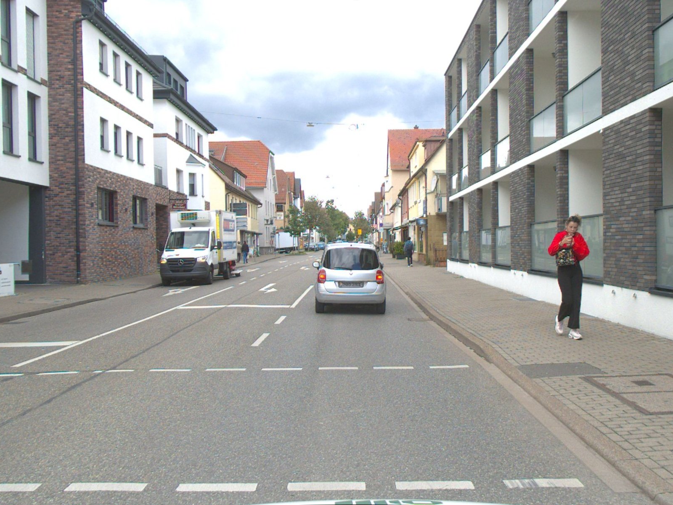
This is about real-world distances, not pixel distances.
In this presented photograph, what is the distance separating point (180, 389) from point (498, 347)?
14.4ft

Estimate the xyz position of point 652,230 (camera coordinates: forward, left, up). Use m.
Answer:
(10.27, -4.83, 0.31)

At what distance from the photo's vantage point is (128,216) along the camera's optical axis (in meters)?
30.8

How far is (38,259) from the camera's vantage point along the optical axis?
25580mm

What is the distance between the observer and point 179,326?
13136mm

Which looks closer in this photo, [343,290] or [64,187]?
[343,290]

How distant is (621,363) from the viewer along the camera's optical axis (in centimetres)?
783

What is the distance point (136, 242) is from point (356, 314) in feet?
63.2

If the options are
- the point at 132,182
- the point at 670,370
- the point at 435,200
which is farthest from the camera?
the point at 435,200

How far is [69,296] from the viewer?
2108 centimetres

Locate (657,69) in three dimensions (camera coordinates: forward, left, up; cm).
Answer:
(1027, -492, 267)

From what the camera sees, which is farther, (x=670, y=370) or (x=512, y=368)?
(x=512, y=368)

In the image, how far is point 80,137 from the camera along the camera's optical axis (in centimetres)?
2583

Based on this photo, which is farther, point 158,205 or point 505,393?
point 158,205

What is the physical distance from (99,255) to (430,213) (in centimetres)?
2134

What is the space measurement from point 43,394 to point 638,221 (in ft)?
29.2

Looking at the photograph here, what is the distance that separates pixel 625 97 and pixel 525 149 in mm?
6819

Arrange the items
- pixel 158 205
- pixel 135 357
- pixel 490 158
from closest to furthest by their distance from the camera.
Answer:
pixel 135 357
pixel 490 158
pixel 158 205

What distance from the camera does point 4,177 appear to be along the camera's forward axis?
22387 millimetres

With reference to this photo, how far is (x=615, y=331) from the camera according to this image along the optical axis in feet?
34.2

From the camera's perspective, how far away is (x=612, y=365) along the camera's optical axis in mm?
7700

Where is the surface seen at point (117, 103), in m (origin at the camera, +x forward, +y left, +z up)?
(29.51, 9.44, 6.14)

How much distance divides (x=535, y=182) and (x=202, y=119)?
31753mm
